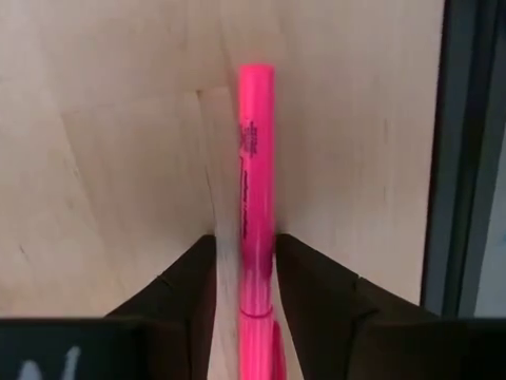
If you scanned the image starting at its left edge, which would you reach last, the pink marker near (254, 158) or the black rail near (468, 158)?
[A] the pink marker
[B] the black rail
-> [B]
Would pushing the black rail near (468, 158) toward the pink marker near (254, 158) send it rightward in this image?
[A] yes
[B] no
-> [B]
